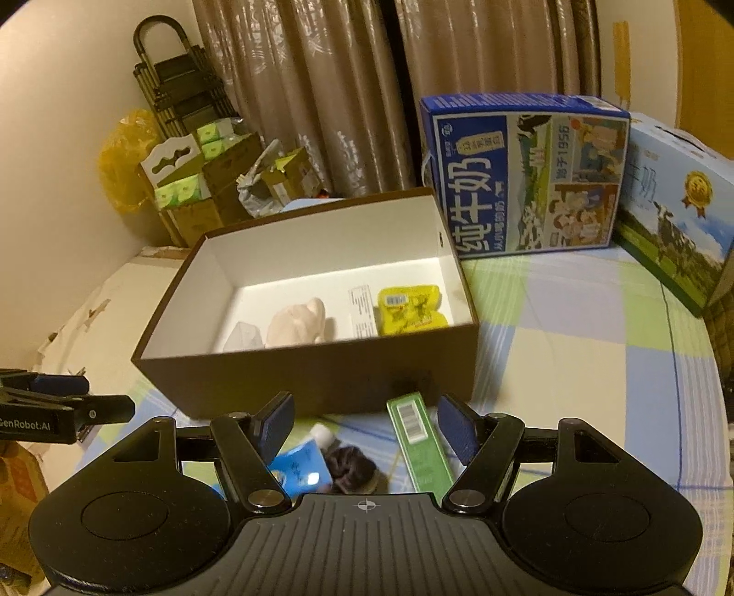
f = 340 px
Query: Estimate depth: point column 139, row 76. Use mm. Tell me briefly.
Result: 1117 mm.
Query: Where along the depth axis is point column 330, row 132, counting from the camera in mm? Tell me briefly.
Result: About 1559 mm.
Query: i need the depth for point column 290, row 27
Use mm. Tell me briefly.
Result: Maybe 1151 mm.
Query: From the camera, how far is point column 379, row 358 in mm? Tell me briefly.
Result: It's roughly 275 mm from the lens.
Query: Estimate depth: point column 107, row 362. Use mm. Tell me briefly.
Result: Somewhere near 930 mm.
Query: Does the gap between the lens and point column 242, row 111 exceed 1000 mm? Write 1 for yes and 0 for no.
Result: 1
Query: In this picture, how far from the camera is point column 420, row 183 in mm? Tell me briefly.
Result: 1537 mm from the camera.
